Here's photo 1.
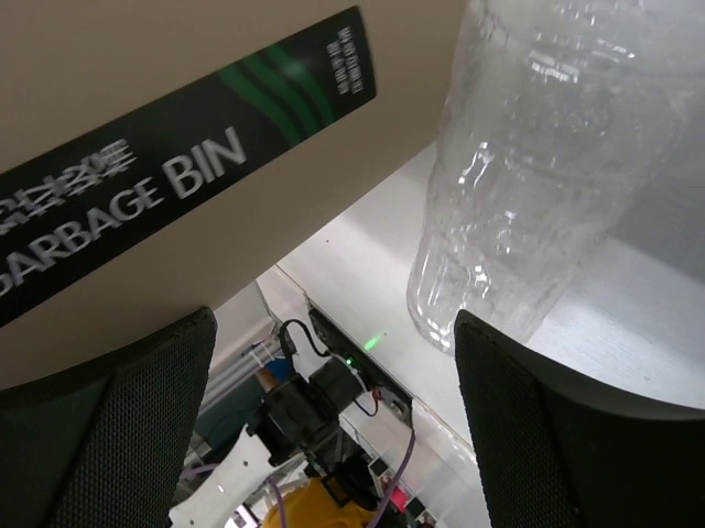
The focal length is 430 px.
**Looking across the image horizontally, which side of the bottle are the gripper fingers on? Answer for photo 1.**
left

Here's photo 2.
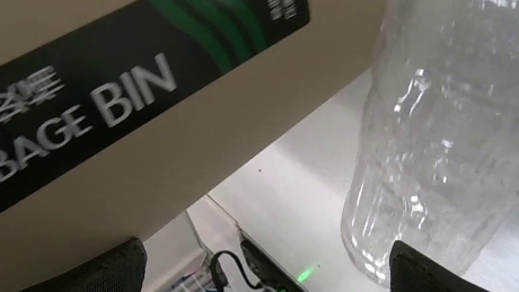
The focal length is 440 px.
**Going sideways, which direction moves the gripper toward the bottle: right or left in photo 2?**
right

